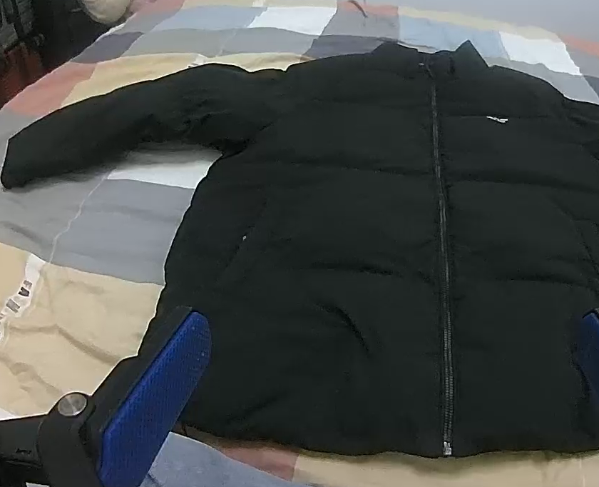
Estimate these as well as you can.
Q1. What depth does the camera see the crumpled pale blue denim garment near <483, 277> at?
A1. I can't find the crumpled pale blue denim garment in this picture.

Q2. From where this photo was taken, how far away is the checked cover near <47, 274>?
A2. 0.502 m or so.

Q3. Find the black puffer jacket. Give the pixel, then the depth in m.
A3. <425, 245>, 0.455 m

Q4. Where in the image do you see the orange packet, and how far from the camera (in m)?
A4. I can't see the orange packet here.

